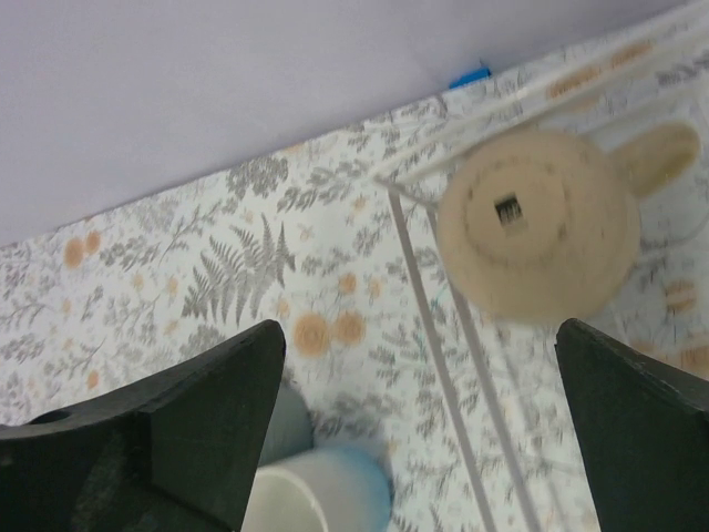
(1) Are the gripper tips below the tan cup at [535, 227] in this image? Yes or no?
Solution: Yes.
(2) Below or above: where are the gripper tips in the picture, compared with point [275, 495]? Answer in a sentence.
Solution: The gripper tips appear above point [275, 495] in the picture.
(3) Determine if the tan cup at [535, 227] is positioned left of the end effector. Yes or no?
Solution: no
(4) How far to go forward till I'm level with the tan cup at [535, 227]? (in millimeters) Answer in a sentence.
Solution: Measured along the approach axis, the fingertips are short of the tan cup at [535, 227] by 68 mm.
